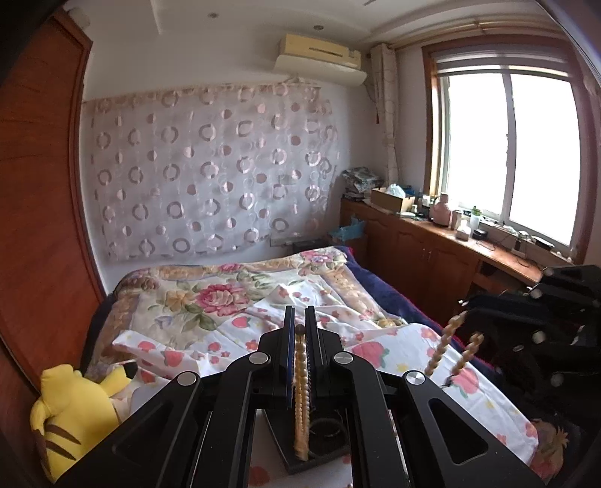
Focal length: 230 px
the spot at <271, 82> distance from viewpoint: 5.2 feet
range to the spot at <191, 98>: 4.6 feet
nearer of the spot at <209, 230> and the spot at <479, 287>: the spot at <479, 287>
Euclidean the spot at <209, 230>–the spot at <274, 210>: 2.0 feet
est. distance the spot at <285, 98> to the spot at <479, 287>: 6.8 feet
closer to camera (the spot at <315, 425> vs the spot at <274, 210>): the spot at <315, 425>
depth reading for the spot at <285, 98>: 5.5 feet
